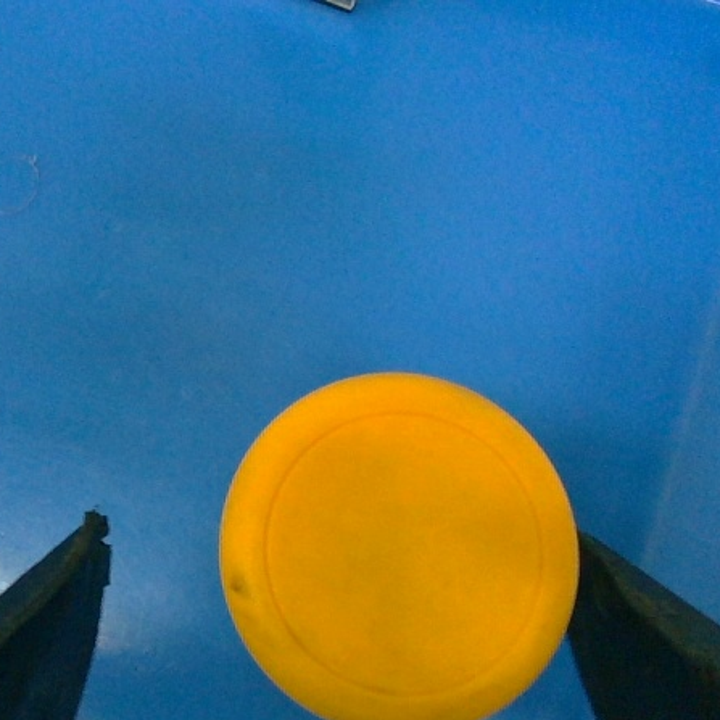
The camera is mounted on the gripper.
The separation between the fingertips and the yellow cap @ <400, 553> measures 1.4 in.
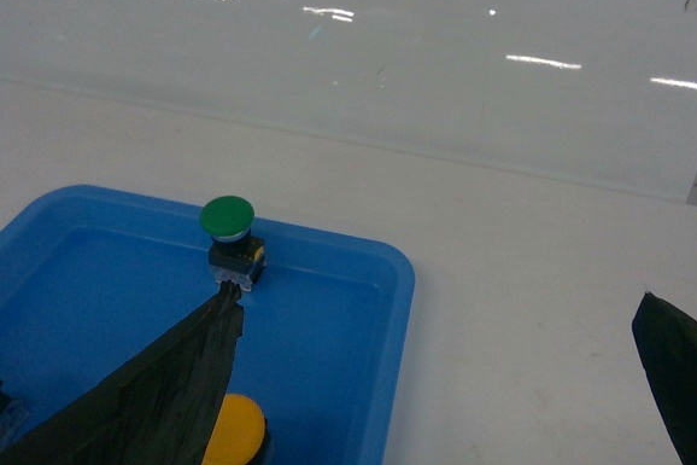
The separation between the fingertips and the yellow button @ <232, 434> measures 7.5 in.
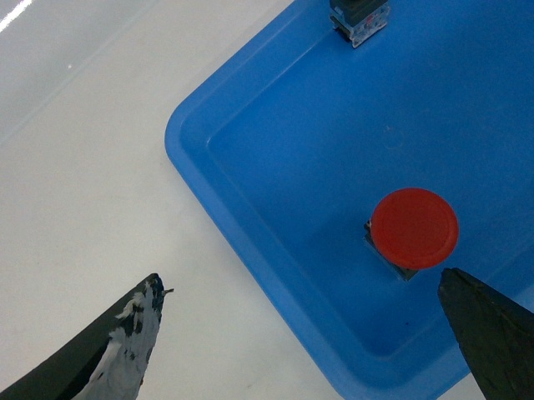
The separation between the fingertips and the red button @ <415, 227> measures 3.0 in.
